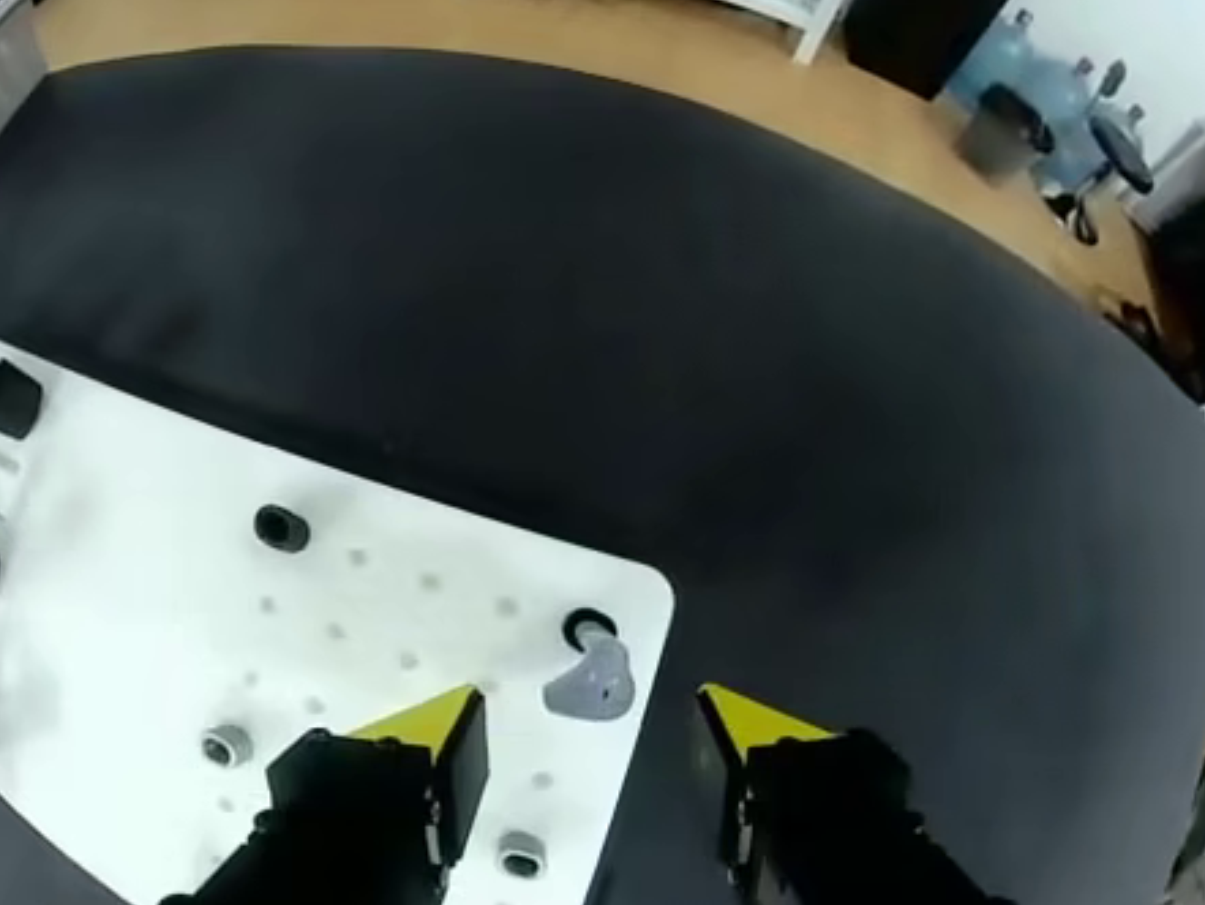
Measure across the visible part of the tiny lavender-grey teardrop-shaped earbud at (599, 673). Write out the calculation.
Real size ≈ 1.8 cm
Endpoints: (576, 718), (618, 638)
Size in the image = √((618 − 576)² + (718 − 638)²) = 90 px
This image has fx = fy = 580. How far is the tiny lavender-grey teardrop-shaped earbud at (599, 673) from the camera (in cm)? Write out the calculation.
Distance from the camera = focal length × real size / size in the image = 580 × 1.8 / 90 = 11.6 cm
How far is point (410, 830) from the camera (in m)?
0.068
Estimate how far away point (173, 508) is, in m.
0.129
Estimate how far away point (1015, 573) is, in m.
0.170
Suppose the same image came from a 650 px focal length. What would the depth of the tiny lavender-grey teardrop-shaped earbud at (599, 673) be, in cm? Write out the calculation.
Distance from the camera = focal length × real size / size in the image = 650 × 1.8 / 90 = 13.0 cm
